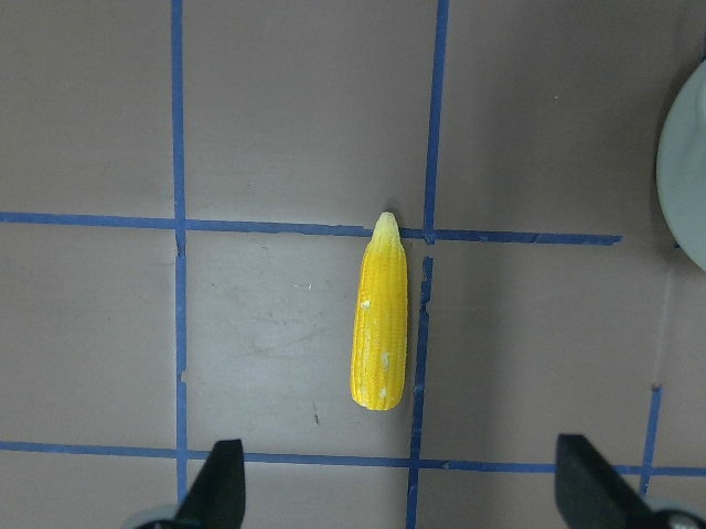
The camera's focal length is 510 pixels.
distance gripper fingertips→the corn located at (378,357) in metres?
0.296 m.
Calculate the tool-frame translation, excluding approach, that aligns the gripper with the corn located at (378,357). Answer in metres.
0.006 m to the right and 0.057 m down.
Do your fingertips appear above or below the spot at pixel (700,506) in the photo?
Above.
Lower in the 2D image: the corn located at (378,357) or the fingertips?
The fingertips.
